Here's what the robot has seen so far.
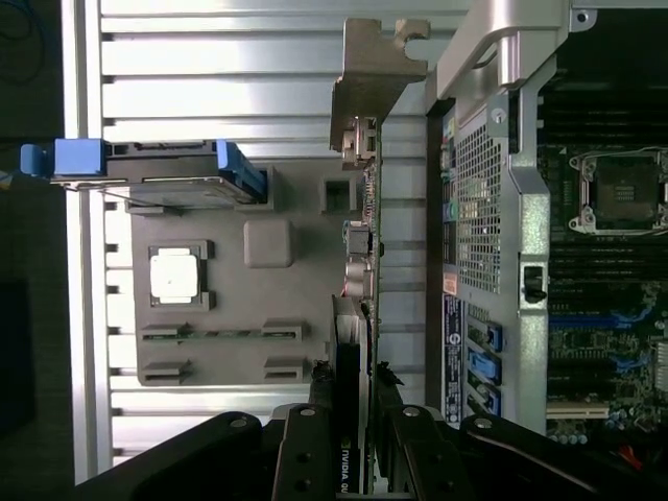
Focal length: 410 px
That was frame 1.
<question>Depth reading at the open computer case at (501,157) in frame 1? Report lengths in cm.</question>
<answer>24.5 cm.</answer>
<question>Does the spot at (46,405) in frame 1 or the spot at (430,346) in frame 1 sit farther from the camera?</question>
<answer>The spot at (46,405) in frame 1.</answer>
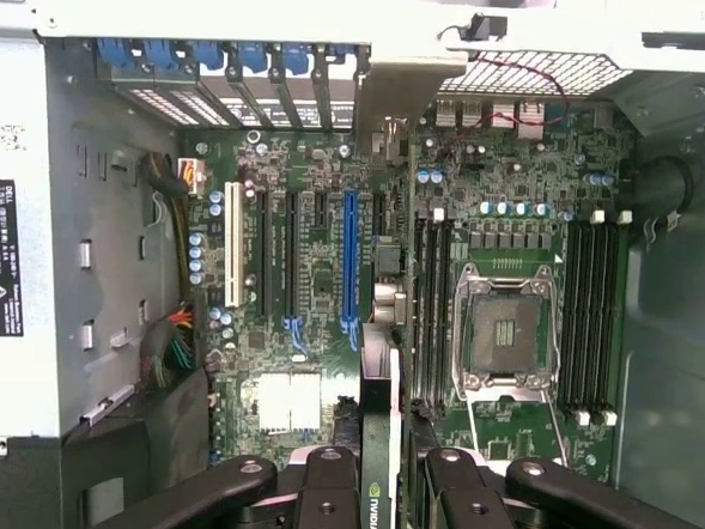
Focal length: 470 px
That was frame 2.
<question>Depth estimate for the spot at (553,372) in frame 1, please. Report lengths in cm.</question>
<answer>37.4 cm.</answer>
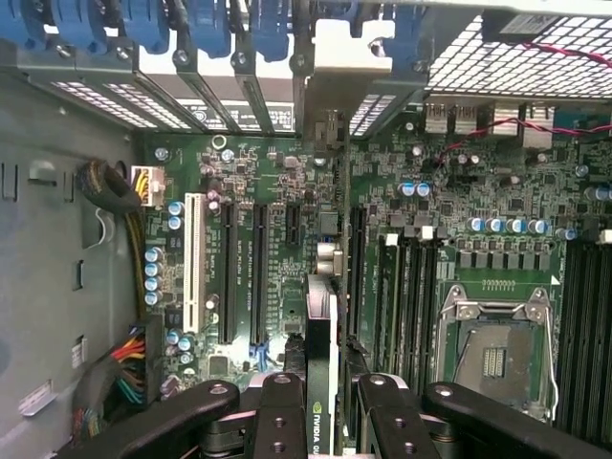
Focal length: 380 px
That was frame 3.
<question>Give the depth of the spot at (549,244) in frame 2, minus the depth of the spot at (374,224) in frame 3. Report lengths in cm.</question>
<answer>10.0 cm.</answer>
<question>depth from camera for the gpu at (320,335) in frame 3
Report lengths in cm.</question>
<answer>13.1 cm.</answer>
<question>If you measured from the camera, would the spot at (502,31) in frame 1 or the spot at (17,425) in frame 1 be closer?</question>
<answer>The spot at (502,31) in frame 1.</answer>
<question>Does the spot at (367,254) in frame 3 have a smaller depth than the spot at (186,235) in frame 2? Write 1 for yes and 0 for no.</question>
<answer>1</answer>
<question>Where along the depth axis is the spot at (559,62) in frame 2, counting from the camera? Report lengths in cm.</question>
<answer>23.1 cm.</answer>
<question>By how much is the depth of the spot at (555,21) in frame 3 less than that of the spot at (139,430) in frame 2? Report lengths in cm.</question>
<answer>13.2 cm.</answer>
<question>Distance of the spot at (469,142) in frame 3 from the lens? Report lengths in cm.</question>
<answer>23.6 cm.</answer>
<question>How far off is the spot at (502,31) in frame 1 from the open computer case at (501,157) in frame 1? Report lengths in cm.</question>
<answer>6.8 cm.</answer>
